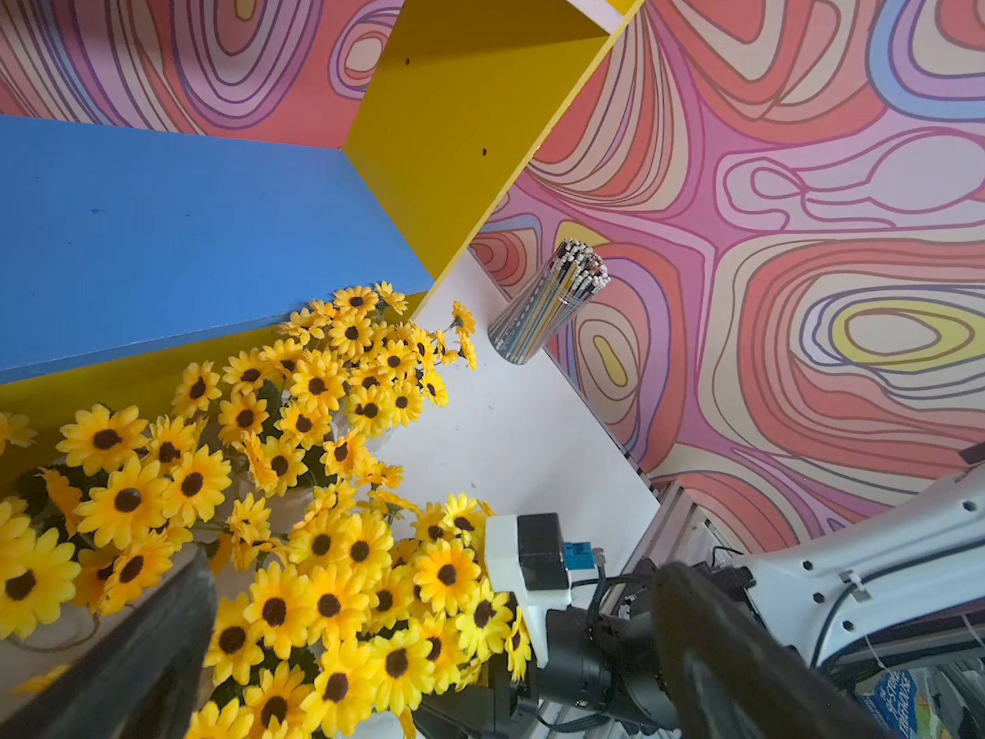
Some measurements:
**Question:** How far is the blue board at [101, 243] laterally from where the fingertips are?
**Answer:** Around 8.6 in to the left.

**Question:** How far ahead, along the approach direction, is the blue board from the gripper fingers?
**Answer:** About 9.0 in along the axis.

